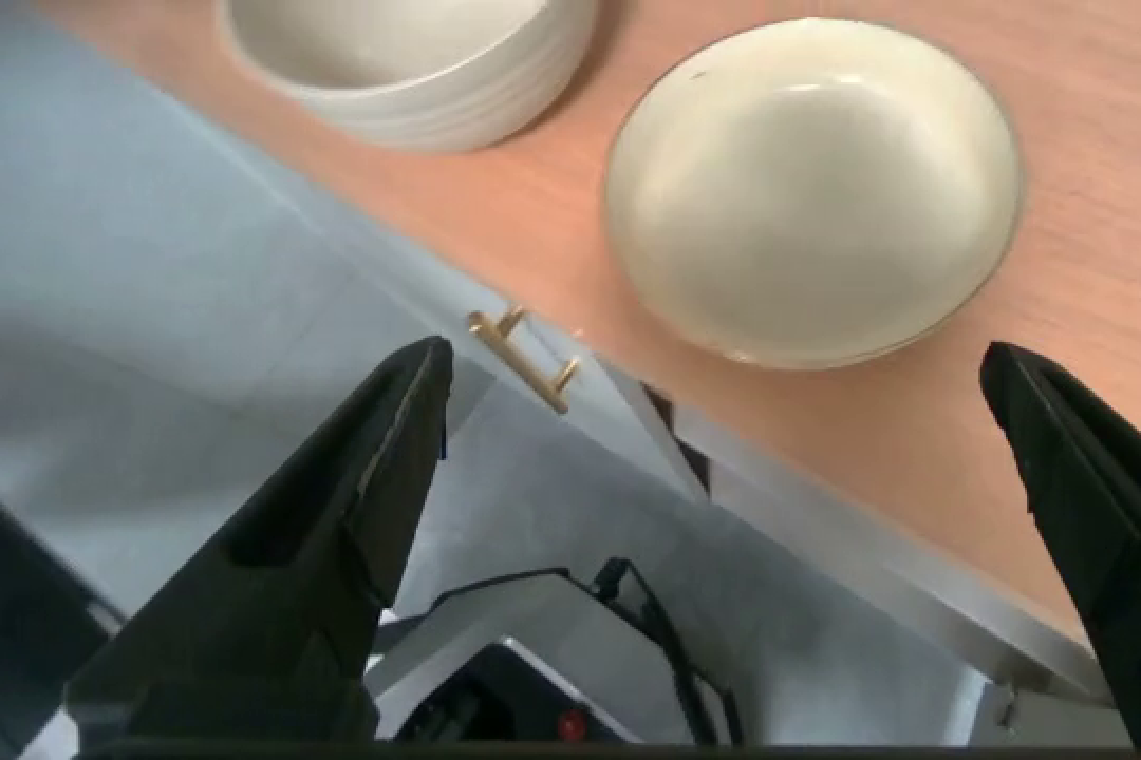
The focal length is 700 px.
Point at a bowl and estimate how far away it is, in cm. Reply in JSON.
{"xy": [814, 176], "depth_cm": 26.5}
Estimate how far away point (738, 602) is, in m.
0.93
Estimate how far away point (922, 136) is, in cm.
26.6
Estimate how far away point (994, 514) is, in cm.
20.6
